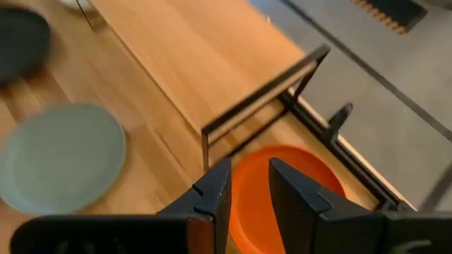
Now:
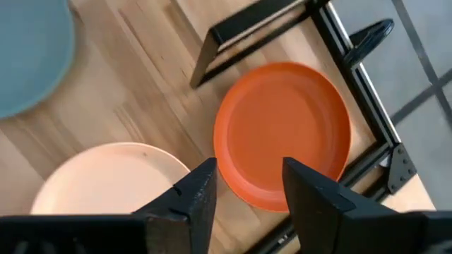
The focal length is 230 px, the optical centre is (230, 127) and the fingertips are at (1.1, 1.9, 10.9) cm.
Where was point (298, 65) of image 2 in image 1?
[285, 146]
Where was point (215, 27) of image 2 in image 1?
[205, 125]
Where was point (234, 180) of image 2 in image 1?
[245, 247]
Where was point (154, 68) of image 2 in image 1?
[178, 165]
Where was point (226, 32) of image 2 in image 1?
[212, 124]
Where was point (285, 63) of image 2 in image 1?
[275, 146]
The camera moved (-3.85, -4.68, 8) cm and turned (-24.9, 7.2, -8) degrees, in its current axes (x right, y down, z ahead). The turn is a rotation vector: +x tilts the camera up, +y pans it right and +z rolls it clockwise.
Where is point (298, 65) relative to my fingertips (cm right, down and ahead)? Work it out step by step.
Same point in image 1: (285, 146)
Lens distortion: small
With the camera's turn undone = (285, 146) rotated by (24.9, -7.2, 8) degrees = (261, 49)
Disparity in x = 261 - 298 = -37 px
Pixels from centre = 261 - 230 = 31 px
Depth = (focal length * move right - pixels from centre * move ahead) / disparity = (230 * (-3.85) - 31 * 8) / (-37) = (-885.5 - 248) / (-37) = -1133.5 / (-37) = 30.6 cm
Right of the camera = (x - centre x) * depth / focal length = (298 - 230) * 30.6 / 230 = 9.0 cm
Down from the camera = (y - centre y) * depth / focal length = (65 - 127) * 30.6 / 230 = -8.2 cm
Offset = (right, down, depth) - fingertips = (9.0, -8.2, 30.6) - (1.1, 1.9, 10.9) = (7.9, -10.1, 19.7) cm
Between the fingers? no
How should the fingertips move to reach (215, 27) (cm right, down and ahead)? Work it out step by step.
Same point in image 1: (205, 125)
Lens distortion: small
With the camera's turn undone = (205, 125) rotated by (24.9, -7.2, 8) degrees = (179, 10)
Disparity in x = 179 - 215 = -36 px
Pixels from centre = 179 - 230 = -51 px
Depth = (focal length * move right - pixels from centre * move ahead) / disparity = (230 * (-3.85) - (-51) * 8) / (-36) = (-885.5 - (-408)) / (-36) = -477.5 / (-36) = 13.3 cm
Right of the camera = (x - centre x) * depth / focal length = (215 - 230) * 13.3 / 230 = -0.9 cm
Down from the camera = (y - centre y) * depth / focal length = (27 - 127) * 13.3 / 230 = -5.8 cm
Offset = (right, down, depth) - fingertips = (-0.9, -5.8, 13.3) - (1.1, 1.9, 10.9) = (-2.0, -7.7, 2.4) cm
Between the fingers? no
